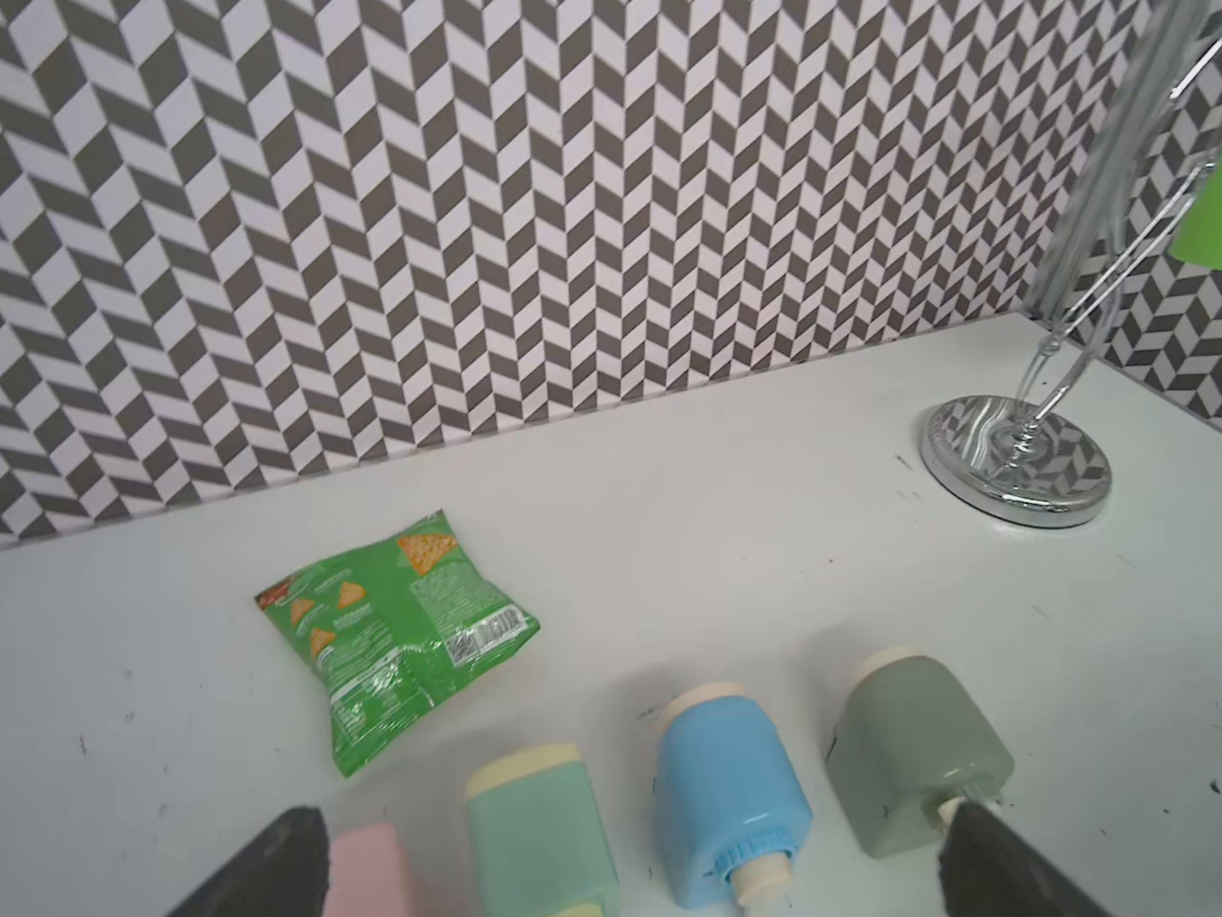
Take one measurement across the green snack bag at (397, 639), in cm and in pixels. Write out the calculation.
True span ≈ 11.9 cm
Endpoints: (335, 556), (443, 702)
Span in pixels = √((443 - 335)² + (702 - 556)²) = 182 px
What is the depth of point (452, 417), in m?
0.563
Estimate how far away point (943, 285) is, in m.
0.701
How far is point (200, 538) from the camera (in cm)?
48.0
